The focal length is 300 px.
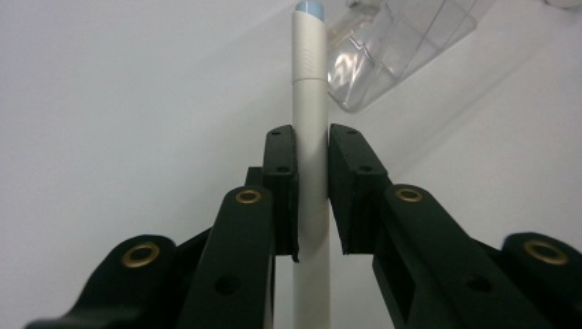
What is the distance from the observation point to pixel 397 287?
0.072 metres

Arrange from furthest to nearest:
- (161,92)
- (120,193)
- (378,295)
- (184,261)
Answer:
(161,92)
(120,193)
(378,295)
(184,261)

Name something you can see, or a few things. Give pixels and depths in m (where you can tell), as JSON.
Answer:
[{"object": "clear organiser", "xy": [405, 47]}, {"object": "slim white pen", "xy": [308, 137], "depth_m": 0.107}]

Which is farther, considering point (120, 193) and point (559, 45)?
point (559, 45)

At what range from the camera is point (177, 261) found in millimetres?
64

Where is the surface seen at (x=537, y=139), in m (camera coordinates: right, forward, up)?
(0.158, 0.190, 0.016)

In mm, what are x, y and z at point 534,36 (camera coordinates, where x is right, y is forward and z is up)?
(177, 215, 94)

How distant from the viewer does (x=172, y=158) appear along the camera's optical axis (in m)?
0.192

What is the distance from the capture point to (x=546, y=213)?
175 millimetres

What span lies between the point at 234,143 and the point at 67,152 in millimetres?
110

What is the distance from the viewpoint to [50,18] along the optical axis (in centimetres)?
23.1

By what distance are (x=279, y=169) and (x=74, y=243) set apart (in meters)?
0.159

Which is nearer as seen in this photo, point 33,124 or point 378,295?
point 378,295

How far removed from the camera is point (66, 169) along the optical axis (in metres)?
0.190

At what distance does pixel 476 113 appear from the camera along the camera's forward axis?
19.7 centimetres

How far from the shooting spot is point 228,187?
185 millimetres

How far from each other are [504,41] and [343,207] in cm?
21.3

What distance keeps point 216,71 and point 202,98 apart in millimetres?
23
